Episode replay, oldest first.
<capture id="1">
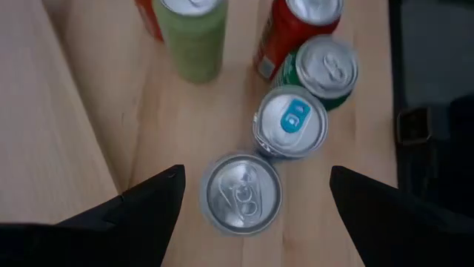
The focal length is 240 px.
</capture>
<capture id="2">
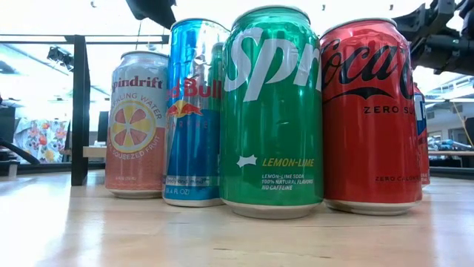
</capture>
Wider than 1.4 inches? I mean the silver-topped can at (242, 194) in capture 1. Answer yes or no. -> Yes
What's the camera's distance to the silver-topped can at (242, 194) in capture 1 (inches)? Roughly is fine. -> 7 inches
